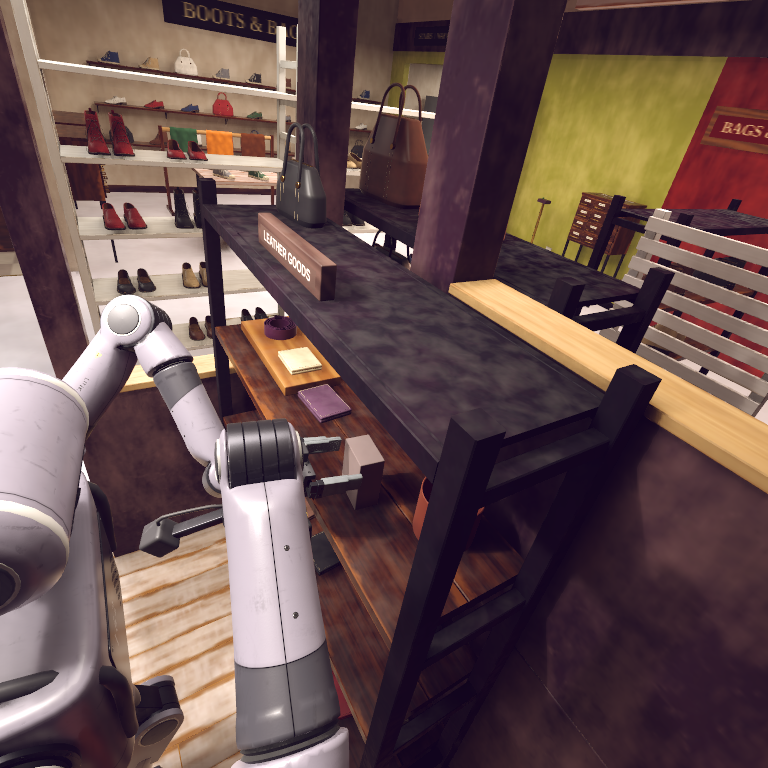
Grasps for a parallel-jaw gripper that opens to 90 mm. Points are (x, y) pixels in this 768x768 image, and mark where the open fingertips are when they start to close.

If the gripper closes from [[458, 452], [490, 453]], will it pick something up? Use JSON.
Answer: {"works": false, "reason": "too_narrow"}

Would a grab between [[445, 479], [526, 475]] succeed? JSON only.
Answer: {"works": false, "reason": "slips"}

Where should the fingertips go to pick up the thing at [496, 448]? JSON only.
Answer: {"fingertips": [[430, 437], [512, 455]]}

